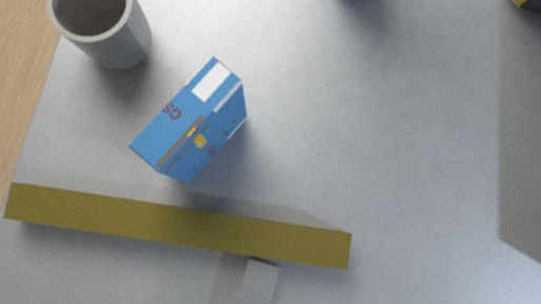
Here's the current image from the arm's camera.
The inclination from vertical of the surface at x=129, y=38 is 1 deg.
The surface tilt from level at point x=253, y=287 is 0 deg.
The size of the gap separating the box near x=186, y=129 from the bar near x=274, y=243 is 2 centimeters.
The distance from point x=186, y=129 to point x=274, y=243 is 13 centimeters.
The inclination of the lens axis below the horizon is 82 deg.
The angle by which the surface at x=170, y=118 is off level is 0 deg.
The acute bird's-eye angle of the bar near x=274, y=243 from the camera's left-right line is 8 deg.
